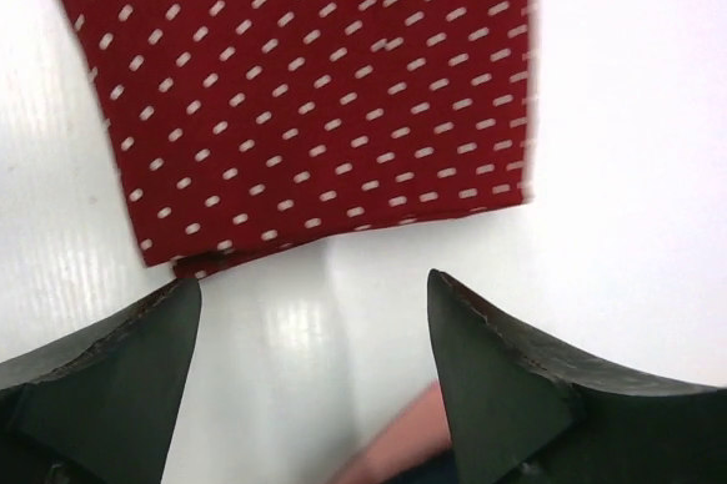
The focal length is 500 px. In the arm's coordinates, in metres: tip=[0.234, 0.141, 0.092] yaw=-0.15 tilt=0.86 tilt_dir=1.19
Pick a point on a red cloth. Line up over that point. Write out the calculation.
Red cloth: at (309, 80)
Spot straight below the gripper: (276, 258)
Error right in the image ≈ 0.011 m
Error up in the image ≈ 0.074 m
Image right, in the arm's axes = (cos(yaw), sin(yaw)) = (cos(-0.15), sin(-0.15)) = (0.989, -0.149)
Image up, in the arm's axes = (-sin(yaw), cos(yaw)) = (0.149, 0.989)
Move = error right × image right + error up × image up = 0.011 × (0.989, -0.149) + 0.074 × (0.149, 0.989) = (0.022, 0.072) m
Target = tip + move = (0.234, 0.141) + (0.022, 0.072) = (0.256, 0.213) m
Distance to move = √(0.022² + 0.072²) = 0.075 m
Lined up before moving (within 0.02 m)? 0.075 ≥ 0.02, so no
